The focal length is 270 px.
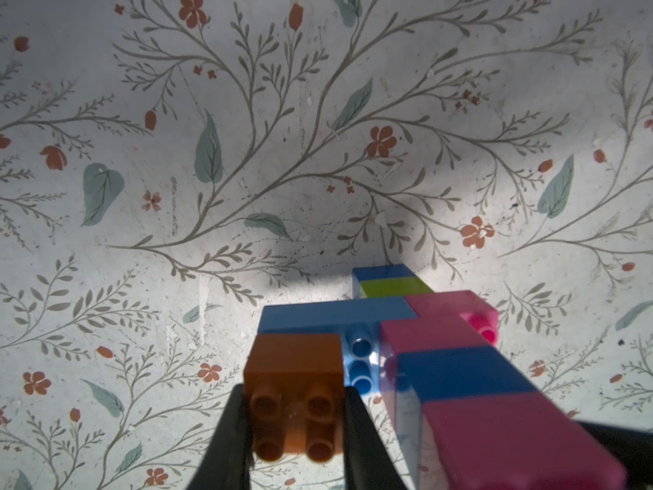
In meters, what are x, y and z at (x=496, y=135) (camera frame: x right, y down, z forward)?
(0.091, -0.055, 0.154)

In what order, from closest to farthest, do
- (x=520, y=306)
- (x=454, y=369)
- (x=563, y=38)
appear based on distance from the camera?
(x=454, y=369), (x=563, y=38), (x=520, y=306)

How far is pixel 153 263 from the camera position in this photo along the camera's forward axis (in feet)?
0.487

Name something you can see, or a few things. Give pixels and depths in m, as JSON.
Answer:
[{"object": "light-blue bar", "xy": [334, 312], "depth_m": 0.114}, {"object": "orange brick", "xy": [294, 360], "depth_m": 0.089}]

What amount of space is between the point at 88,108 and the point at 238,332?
134 mm

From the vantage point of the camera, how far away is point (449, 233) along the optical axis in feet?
0.539

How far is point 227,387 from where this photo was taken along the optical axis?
0.172 m

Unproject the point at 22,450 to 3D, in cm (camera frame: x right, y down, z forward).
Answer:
(-19.7, 12.4, 16.6)

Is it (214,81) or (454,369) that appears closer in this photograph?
(454,369)

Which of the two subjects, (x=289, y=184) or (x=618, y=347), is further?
(x=618, y=347)

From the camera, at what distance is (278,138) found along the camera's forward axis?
5.55 inches

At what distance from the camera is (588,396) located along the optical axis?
0.205m

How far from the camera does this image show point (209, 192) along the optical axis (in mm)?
143

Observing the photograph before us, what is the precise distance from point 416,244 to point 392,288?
4.1 cm

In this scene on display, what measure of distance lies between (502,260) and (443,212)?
49 millimetres

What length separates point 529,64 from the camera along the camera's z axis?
0.147 metres

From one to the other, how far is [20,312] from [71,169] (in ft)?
0.280

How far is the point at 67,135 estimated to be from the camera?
5.08 inches
